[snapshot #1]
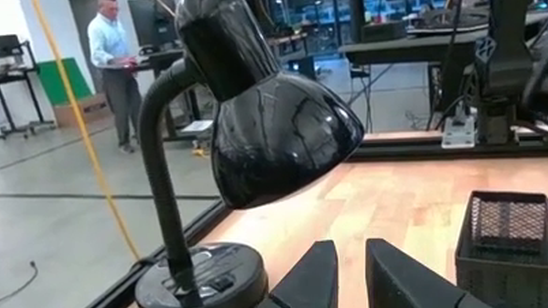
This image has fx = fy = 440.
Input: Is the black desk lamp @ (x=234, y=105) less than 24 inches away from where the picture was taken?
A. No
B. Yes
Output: B
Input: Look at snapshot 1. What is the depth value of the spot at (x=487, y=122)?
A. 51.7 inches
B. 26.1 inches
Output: B
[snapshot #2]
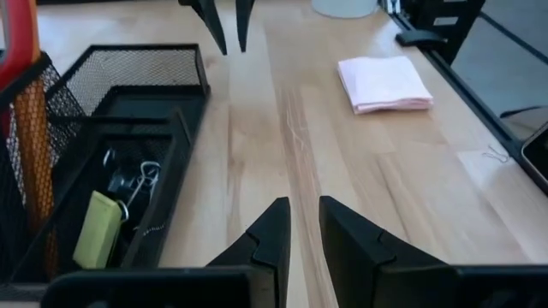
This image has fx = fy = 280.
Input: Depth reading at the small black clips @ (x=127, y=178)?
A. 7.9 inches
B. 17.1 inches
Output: A
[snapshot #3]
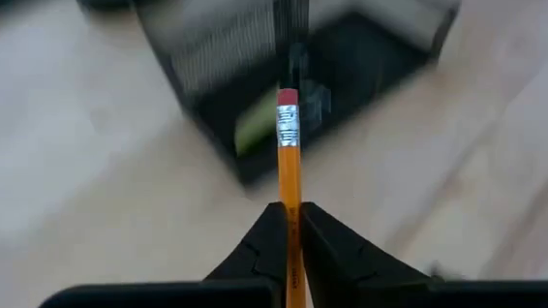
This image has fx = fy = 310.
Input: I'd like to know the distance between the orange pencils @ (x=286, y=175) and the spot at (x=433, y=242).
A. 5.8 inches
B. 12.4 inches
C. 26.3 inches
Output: A
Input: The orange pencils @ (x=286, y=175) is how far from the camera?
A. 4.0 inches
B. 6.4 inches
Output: A
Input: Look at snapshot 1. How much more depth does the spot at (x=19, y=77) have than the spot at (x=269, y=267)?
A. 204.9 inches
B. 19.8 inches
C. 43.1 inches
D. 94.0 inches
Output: A
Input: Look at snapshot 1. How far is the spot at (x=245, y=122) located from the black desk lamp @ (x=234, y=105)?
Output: 0.6 inches
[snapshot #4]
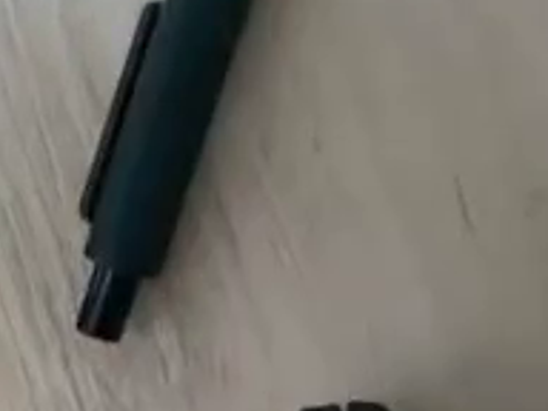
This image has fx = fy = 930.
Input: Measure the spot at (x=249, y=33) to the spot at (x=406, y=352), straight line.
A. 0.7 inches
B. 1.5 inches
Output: B
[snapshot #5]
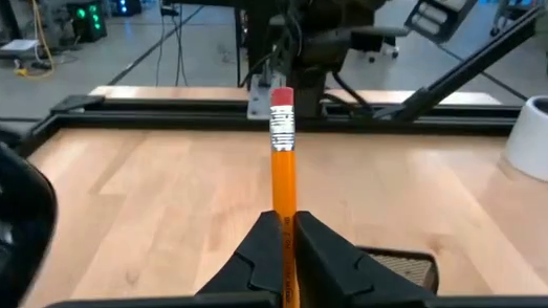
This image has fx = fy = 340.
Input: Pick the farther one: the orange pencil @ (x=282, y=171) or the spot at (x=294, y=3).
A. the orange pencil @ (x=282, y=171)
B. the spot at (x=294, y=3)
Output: B
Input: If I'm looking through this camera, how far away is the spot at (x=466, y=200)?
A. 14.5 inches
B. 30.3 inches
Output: A
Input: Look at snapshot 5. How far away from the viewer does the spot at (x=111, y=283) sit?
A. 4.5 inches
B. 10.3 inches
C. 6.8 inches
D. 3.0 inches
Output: B
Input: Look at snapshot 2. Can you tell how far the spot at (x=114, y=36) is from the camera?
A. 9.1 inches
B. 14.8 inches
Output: B
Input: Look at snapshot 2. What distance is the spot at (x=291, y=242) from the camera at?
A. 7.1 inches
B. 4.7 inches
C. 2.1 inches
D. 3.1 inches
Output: A
